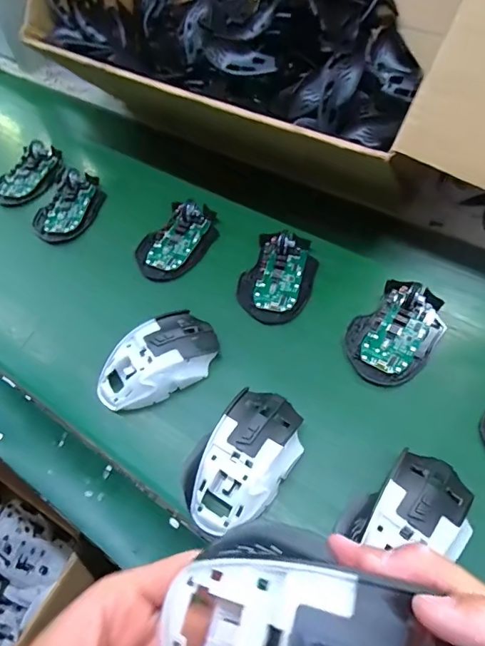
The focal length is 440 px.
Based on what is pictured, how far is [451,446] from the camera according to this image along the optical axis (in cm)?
35.9

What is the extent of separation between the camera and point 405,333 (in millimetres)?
410

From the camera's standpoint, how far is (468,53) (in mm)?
339

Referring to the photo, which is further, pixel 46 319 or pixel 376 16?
pixel 376 16

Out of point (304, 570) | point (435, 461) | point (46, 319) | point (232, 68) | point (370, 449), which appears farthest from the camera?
point (232, 68)

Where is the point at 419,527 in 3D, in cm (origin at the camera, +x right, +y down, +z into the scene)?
(11.9, 13.7, 29.2)

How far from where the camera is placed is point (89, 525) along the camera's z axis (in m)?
0.335

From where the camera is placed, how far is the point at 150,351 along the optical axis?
0.383 metres

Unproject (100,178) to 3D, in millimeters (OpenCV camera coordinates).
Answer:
(-185, -188, 569)

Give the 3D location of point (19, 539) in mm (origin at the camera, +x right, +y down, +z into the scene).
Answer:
(-301, 292, 589)

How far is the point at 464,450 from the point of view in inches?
13.97

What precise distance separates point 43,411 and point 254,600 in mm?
295

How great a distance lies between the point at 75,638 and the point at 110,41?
0.659m

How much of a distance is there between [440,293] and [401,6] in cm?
36.2

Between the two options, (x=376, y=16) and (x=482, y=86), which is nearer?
(x=482, y=86)

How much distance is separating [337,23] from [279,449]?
0.476 metres

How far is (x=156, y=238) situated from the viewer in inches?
19.77

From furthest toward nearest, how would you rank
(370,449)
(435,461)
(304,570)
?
(370,449) > (435,461) > (304,570)

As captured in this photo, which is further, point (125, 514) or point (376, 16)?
point (376, 16)

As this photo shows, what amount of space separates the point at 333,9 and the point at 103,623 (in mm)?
604

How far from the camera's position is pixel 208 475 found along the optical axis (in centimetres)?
32.8

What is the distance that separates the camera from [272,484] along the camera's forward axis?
33.0 centimetres

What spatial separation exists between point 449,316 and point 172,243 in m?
0.302
